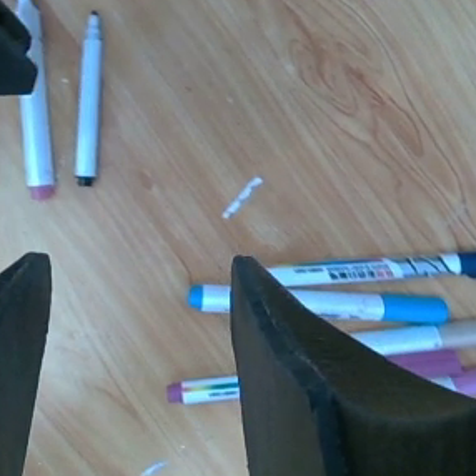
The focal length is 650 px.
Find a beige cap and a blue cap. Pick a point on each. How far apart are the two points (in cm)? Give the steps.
Beige cap: at (461, 333), depth: about 30.4 cm
Blue cap: at (401, 308), depth: about 30.5 cm
Difference in the image plane: about 3.1 cm
Depth difference = 30.5 - 30.4 = 0.1 cm
Distance = sqrt(difference in the image plane^2 + depth difference^2) = sqrt(3.1^2 + 0.1^2) = 3.1 cm
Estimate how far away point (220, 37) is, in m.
0.317
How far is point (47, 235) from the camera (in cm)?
32.3
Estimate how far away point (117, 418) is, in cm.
32.4
